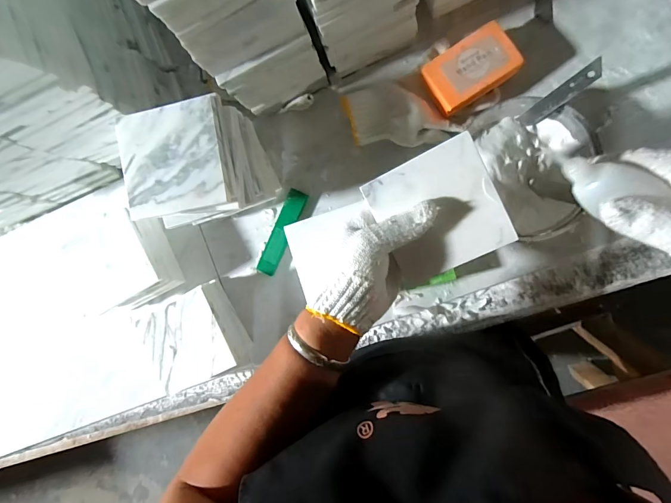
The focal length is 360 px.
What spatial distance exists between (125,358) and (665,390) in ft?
2.620

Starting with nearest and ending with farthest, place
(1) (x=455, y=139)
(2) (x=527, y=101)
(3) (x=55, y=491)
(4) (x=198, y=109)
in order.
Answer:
(1) (x=455, y=139), (4) (x=198, y=109), (2) (x=527, y=101), (3) (x=55, y=491)

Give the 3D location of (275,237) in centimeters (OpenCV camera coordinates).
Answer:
(-7.7, -1.8, 46.8)

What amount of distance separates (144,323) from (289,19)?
37.2 cm

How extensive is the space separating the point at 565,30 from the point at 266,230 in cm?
41.9

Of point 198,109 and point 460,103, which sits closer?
point 198,109

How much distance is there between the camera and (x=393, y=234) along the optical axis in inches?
11.79

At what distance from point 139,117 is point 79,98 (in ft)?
0.164

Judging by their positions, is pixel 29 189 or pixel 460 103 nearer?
pixel 460 103

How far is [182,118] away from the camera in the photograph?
34.1 centimetres

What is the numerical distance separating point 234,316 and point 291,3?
14.02 inches

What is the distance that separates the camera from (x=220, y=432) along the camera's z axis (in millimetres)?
315

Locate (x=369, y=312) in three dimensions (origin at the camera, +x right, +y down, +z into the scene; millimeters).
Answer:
(29, 52, 312)

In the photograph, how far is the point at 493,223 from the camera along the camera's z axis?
0.305 m

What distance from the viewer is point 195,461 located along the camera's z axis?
312 mm

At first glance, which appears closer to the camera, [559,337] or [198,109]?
[198,109]

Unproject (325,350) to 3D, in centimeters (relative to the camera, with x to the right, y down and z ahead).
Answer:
(-0.8, 8.3, 30.8)

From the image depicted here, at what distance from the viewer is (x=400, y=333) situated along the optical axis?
0.464 m

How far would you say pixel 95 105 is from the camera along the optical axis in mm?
347

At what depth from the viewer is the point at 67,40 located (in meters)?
0.330

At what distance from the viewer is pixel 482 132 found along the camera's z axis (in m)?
0.404

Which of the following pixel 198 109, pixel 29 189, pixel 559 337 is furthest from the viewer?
pixel 559 337

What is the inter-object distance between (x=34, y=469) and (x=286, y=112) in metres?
1.709
